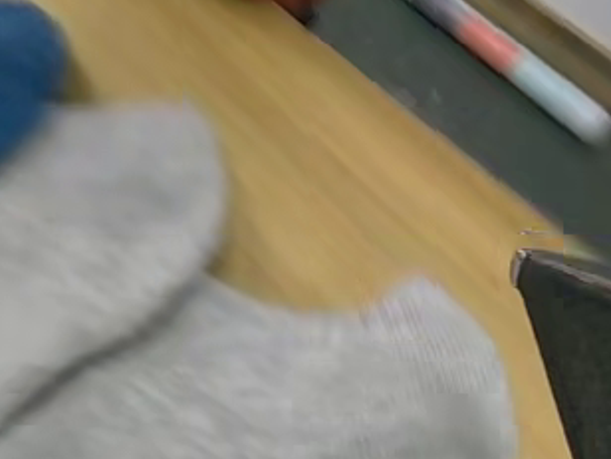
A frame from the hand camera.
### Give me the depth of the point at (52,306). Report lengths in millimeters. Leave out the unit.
175

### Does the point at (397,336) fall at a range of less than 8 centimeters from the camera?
nope

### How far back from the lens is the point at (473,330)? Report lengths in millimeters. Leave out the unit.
195

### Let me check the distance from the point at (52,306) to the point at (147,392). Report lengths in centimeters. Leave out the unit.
3

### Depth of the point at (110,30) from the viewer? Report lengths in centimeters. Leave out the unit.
23

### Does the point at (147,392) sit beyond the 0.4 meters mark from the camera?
nope

